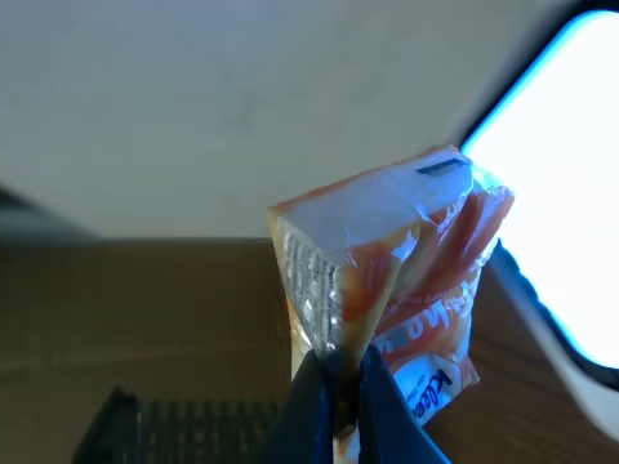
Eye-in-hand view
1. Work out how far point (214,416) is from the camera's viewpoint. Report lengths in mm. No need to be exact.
I'd estimate 589 mm.
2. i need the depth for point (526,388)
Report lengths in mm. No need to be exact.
220 mm or so.
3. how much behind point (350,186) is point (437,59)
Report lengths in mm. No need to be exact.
Point (437,59) sits 100 mm further back.
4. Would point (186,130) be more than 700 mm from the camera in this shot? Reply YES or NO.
NO
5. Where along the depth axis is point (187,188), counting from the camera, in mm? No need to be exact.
472 mm.
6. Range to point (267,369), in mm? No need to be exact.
It's roughly 865 mm from the lens.
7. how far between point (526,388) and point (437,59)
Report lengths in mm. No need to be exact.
Straight line: 179 mm.
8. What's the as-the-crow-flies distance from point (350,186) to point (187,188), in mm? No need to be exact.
403 mm or so.
